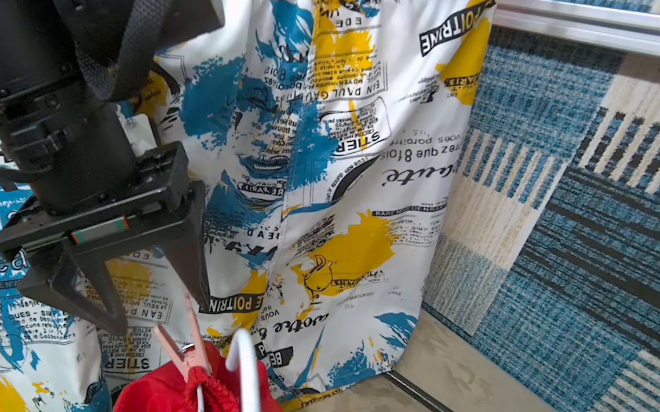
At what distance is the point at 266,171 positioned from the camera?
1.235ft

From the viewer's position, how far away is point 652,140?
1.495 feet

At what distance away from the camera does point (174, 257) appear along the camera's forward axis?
0.220 metres

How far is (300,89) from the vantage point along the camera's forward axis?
1.137 feet

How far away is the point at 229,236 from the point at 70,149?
224 mm

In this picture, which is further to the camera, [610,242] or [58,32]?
[610,242]

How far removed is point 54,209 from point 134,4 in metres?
0.109

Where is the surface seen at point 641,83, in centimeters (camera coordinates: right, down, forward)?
(28.9, -10.8, 45.1)

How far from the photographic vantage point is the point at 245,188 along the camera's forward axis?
377 millimetres

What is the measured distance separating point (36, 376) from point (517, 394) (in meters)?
0.535

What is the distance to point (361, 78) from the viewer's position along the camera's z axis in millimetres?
364

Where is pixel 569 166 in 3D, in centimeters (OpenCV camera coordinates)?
(25.7, -3.9, 50.3)

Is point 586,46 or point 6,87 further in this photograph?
point 586,46

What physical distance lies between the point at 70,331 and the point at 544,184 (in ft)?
1.718

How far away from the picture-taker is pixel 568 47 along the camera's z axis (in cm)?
48.1

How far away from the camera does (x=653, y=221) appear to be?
1.536ft

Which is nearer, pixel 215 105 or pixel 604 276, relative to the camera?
pixel 215 105
